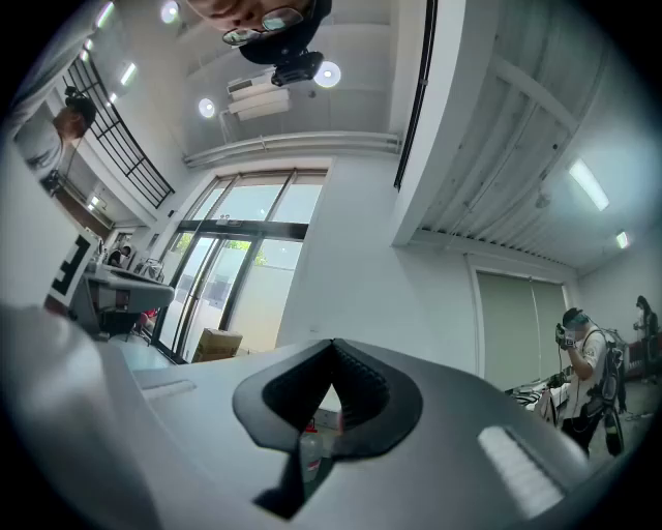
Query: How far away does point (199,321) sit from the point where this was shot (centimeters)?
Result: 198.8 centimeters.
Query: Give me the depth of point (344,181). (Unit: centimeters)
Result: 262.2 centimeters.
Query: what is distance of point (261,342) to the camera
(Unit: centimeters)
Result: 184.7 centimeters.
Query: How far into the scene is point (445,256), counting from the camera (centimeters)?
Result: 182.8 centimeters.
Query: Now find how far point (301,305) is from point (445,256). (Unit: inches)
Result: 76.3 inches.
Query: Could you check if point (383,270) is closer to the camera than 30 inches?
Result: No.
